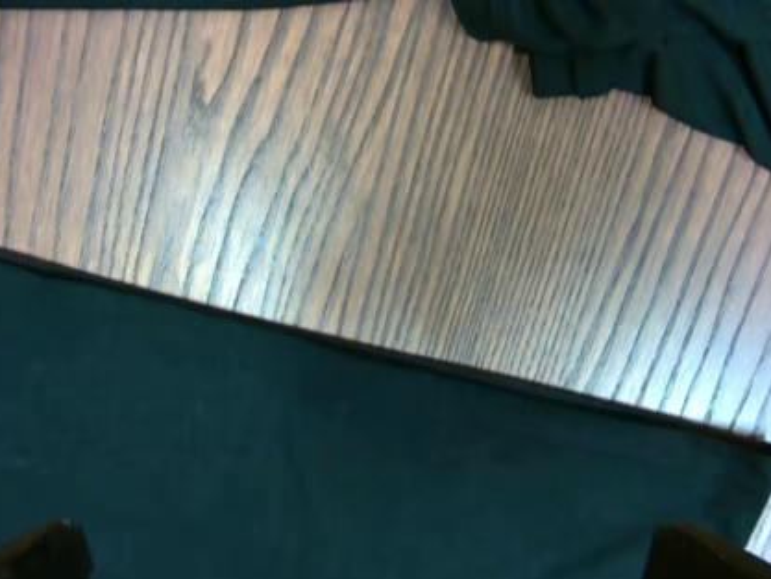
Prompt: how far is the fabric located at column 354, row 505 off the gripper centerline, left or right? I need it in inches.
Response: left by 0.2 inches

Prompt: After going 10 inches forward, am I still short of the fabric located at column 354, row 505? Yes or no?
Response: no

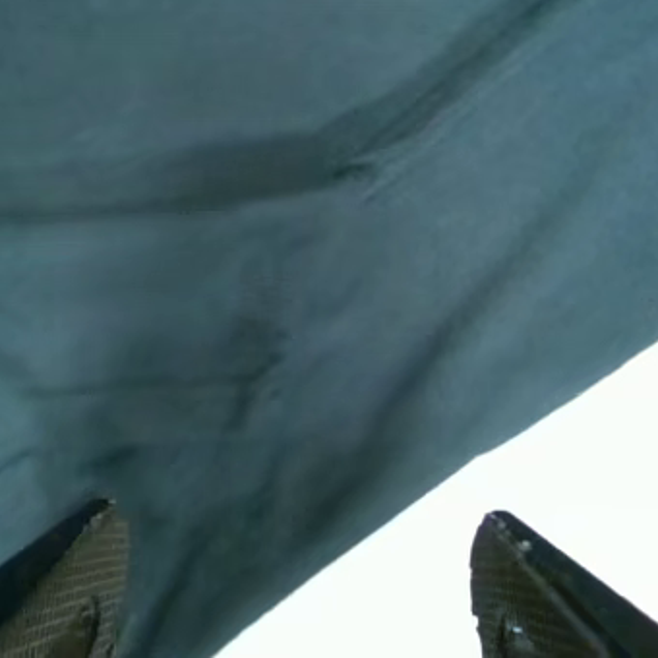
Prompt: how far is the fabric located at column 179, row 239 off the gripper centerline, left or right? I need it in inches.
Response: left by 1.6 inches

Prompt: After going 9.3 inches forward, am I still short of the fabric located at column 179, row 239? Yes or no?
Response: no

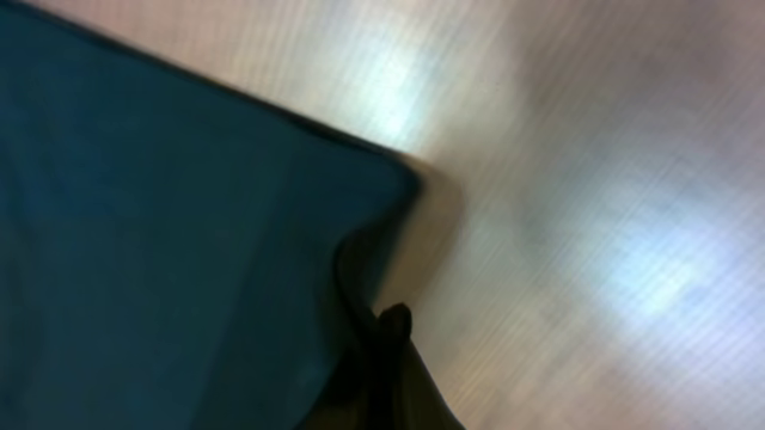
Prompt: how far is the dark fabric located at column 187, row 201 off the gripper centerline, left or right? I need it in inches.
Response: left by 3.9 inches

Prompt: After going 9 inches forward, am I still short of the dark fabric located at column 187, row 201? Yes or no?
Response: no

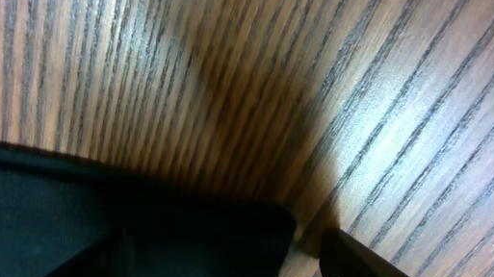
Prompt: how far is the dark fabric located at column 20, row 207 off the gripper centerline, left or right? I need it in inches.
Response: left by 2.3 inches

